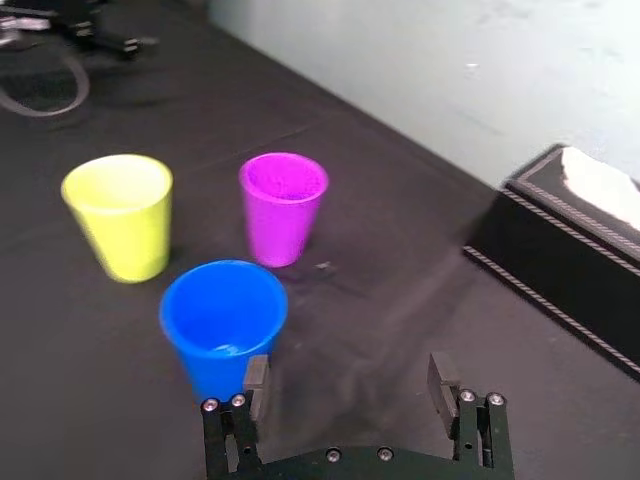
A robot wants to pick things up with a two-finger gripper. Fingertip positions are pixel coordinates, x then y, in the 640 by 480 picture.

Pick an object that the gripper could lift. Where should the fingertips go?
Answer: [[229, 197], [331, 211]]

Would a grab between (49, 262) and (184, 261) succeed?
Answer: No

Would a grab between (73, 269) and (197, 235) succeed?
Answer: No

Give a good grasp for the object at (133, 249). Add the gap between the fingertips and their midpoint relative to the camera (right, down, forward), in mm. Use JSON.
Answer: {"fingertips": [[58, 225], [187, 205]], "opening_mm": 86, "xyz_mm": [-143, -23, 285]}

